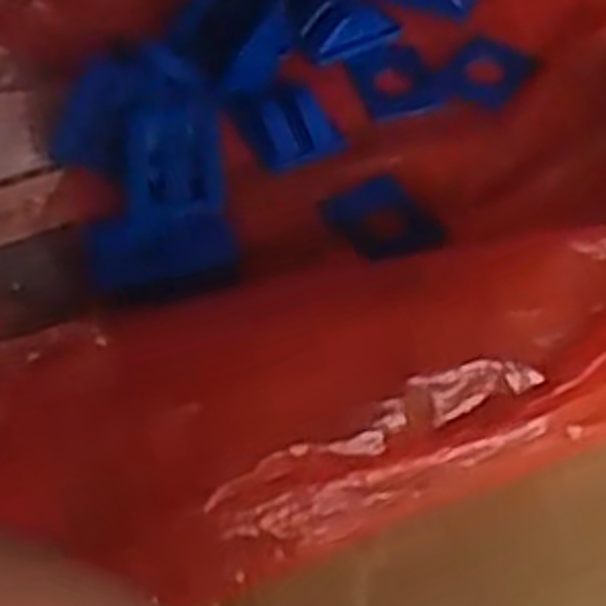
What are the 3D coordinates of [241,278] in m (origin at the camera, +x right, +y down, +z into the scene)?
(-0.021, -0.009, 0.450)

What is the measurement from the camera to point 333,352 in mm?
389

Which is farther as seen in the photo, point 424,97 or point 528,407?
point 424,97

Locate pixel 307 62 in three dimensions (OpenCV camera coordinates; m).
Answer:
(0.002, -0.100, 0.530)

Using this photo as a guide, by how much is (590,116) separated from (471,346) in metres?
0.16

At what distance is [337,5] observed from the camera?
0.55 metres

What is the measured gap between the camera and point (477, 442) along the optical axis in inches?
14.58

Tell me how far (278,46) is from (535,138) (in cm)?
11.3

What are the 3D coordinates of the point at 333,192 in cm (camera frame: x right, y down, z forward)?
(1.2, -4.2, 48.6)

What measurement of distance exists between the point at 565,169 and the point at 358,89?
0.321 ft

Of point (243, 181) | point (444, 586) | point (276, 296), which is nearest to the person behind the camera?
point (444, 586)

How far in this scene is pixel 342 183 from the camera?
0.49 meters

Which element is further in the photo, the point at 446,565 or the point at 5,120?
the point at 5,120

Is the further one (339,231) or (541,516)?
(339,231)

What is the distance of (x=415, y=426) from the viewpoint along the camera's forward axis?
1.231ft

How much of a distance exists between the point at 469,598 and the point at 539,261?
11.0 centimetres

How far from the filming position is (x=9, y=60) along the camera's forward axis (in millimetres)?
550

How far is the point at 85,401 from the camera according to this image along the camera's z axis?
0.40 metres

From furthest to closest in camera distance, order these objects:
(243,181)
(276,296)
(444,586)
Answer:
(243,181)
(276,296)
(444,586)

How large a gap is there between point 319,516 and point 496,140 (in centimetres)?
20.0

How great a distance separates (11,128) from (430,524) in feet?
0.81

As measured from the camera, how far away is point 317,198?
485 mm

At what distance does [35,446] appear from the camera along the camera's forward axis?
392 millimetres
